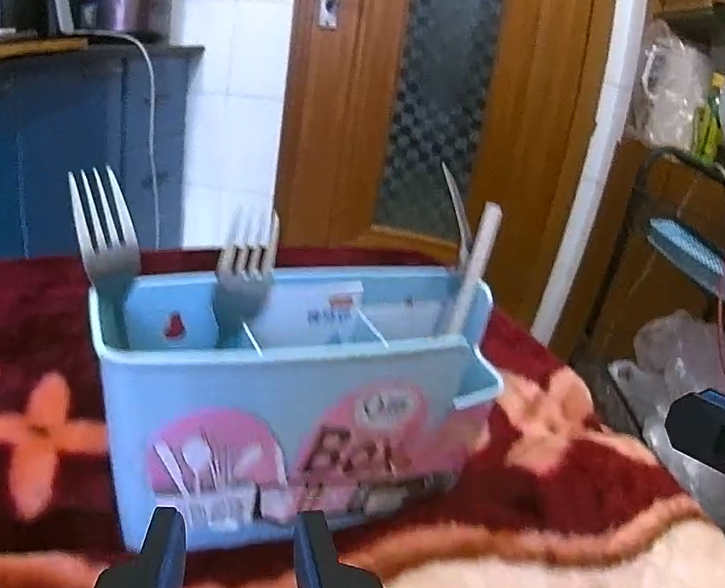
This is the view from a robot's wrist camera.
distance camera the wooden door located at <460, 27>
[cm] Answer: about 126.3 cm
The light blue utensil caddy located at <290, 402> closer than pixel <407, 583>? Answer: yes
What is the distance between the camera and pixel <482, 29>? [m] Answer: about 1.265 m
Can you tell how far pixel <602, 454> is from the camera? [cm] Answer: about 33.2 cm
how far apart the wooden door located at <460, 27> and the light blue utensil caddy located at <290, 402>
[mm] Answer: about 1349 mm
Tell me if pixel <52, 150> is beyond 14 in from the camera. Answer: yes
